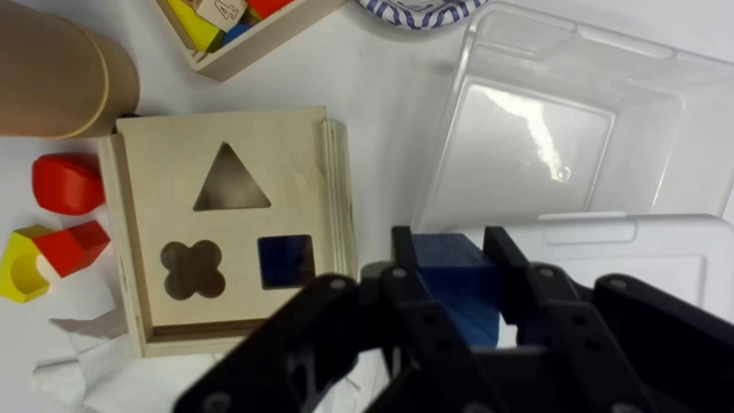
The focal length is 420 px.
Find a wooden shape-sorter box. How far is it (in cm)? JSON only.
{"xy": [229, 123], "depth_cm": 25.3}
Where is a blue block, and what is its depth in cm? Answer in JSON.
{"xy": [458, 286], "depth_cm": 14.6}
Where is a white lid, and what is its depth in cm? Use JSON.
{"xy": [642, 253], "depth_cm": 26.3}
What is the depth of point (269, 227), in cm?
26.5
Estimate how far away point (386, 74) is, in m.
0.376
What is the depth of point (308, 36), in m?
0.368
